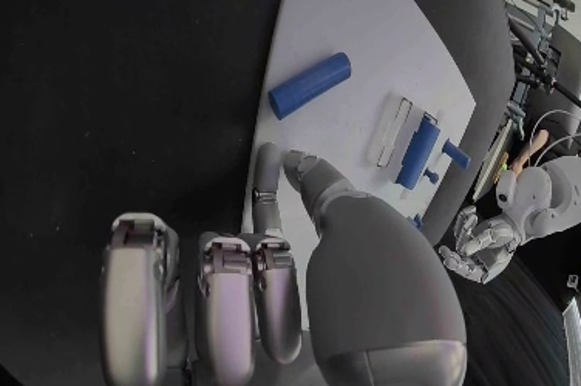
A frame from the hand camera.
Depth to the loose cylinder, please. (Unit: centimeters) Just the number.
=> 10.8
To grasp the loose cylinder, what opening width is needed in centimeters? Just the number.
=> 1.5
